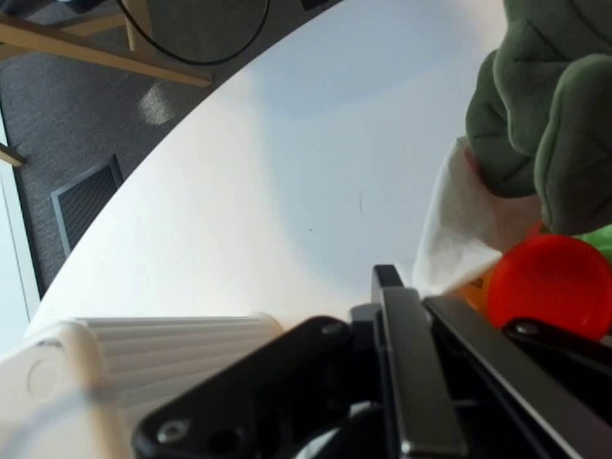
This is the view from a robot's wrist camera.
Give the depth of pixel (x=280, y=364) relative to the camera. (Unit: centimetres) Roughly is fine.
The depth is 10 cm.
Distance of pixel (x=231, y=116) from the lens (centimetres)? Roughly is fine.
About 36 cm.
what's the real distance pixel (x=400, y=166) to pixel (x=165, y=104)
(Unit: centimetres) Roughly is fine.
They're about 123 cm apart.
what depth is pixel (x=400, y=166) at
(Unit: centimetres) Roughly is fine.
30 cm or so.
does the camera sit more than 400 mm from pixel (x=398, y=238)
no
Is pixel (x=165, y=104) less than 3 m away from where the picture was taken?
yes
